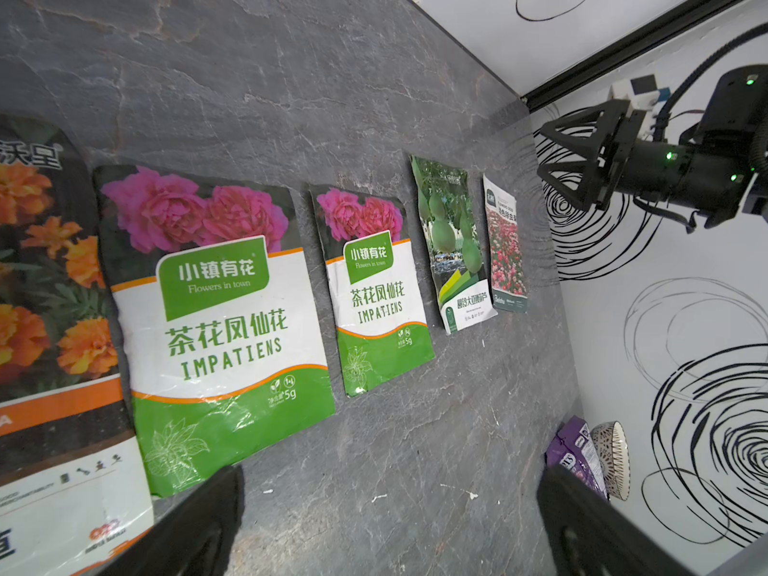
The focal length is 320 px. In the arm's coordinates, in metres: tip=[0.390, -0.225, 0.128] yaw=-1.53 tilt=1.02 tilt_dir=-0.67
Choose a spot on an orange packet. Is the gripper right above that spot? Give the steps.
Orange packet: pixel (17, 299)
Where the gripper would land: (232, 428)
Offset right in the picture ≈ -0.087 m
Offset up in the picture ≈ 0.054 m
Picture right, in the arm's axes = (cos(yaw), sin(yaw)) = (cos(-1.53), sin(-1.53)) = (0.041, -0.999)
Picture up, in the arm's axes = (-sin(yaw), cos(yaw)) = (0.999, 0.041)
Move = offset right * picture right + offset up * picture up = -0.087 * (0.041, -0.999) + 0.054 * (0.999, 0.041) = (0.050, 0.089) m
Target = tip + move = (0.390, -0.225) + (0.050, 0.089) = (0.440, -0.136) m
Distance to move = sqrt(0.050^2 + 0.089^2) = 0.102 m
Lined up (within 0.02 m)? 0.102 >= 0.02, so no
